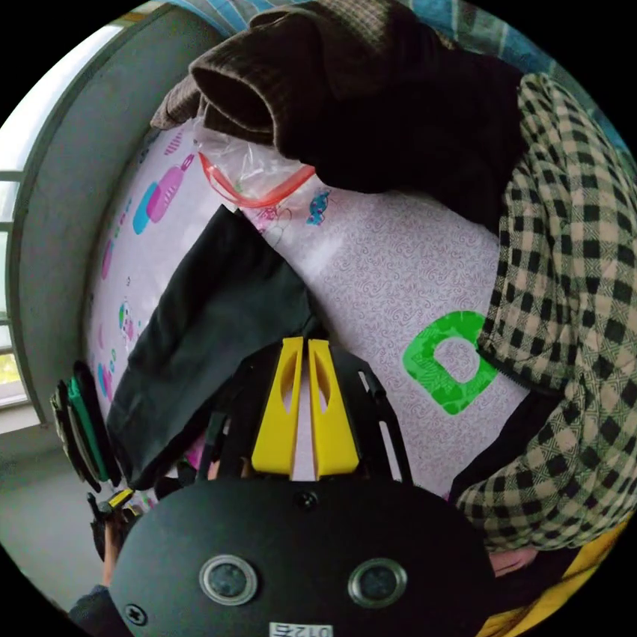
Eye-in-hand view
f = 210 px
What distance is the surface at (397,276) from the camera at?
18.1cm

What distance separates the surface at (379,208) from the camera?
18.5cm

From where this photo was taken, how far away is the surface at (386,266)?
18.4cm

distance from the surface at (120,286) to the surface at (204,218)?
36.9cm

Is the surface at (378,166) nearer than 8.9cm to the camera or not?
No

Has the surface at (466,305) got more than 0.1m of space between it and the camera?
Yes

